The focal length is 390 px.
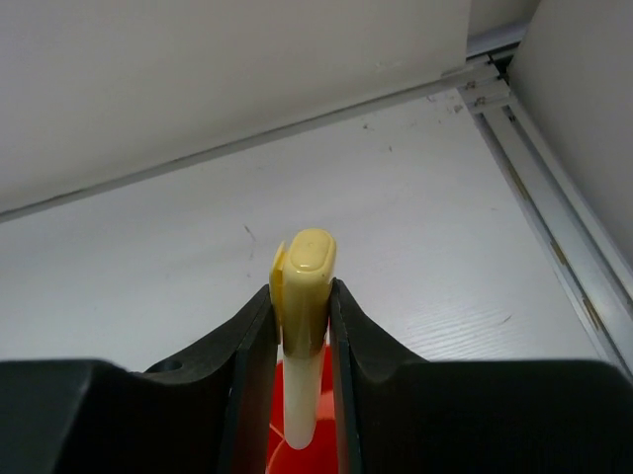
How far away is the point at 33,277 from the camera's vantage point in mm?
451

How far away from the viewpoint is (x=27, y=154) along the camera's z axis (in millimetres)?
457

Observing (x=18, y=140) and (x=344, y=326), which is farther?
(x=18, y=140)

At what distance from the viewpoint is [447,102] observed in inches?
17.02

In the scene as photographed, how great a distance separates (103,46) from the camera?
36.6 cm

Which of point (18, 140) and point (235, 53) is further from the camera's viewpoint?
point (18, 140)

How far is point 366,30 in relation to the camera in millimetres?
400

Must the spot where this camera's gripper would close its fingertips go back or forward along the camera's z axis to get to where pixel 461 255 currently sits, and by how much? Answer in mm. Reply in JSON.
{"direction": "forward", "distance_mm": 196}

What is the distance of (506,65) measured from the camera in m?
0.469

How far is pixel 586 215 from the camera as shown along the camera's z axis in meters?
0.352

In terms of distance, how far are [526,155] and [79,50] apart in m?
0.447

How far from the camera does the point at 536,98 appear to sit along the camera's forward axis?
42.4cm

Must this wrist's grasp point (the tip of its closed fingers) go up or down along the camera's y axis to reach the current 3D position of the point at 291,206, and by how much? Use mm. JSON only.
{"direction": "up", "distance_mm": 54}

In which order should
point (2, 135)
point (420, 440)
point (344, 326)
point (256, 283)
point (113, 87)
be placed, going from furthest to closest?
point (2, 135) → point (113, 87) → point (256, 283) → point (344, 326) → point (420, 440)

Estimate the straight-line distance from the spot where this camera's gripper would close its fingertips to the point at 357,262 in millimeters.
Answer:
220

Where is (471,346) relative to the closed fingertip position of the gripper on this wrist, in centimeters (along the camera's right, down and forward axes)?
(12.6, 6.5, 15.7)

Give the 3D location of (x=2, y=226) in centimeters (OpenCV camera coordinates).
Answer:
(-41.5, -1.7, 50.8)

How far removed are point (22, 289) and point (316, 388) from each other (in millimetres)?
452

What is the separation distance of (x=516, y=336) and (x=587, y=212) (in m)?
0.144

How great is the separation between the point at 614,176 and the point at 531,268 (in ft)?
0.374

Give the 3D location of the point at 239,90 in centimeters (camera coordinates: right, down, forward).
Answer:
(-8.8, -16.7, 43.5)

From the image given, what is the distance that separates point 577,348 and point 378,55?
13.40 inches

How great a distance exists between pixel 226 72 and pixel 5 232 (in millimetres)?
362

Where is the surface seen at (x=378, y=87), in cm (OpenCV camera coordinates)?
(7.1, -18.2, 46.4)

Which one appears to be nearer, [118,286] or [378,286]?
[378,286]

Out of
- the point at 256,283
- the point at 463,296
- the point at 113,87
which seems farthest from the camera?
the point at 113,87

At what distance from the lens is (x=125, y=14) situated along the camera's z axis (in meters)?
0.345
